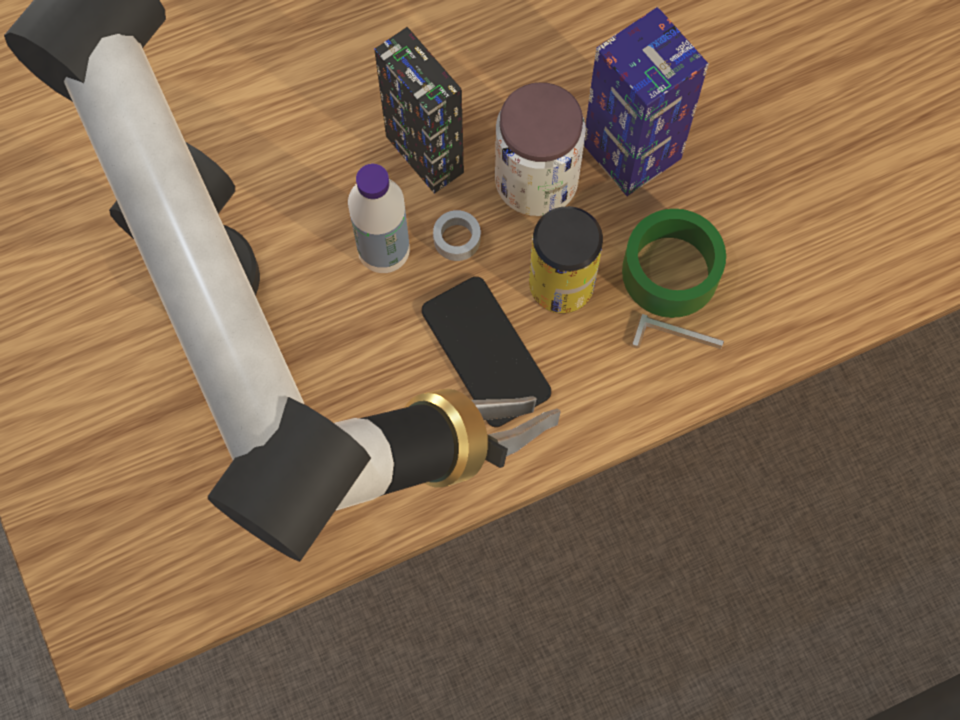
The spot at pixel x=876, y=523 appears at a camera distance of 2.36 m.
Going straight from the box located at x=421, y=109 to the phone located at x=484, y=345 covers 0.25 m.
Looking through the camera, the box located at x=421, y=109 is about 1.38 m away.
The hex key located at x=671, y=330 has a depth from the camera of 1.48 m.
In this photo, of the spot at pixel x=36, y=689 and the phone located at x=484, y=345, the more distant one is the spot at pixel x=36, y=689.
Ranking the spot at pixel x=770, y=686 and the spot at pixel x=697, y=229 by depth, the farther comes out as the spot at pixel x=770, y=686.
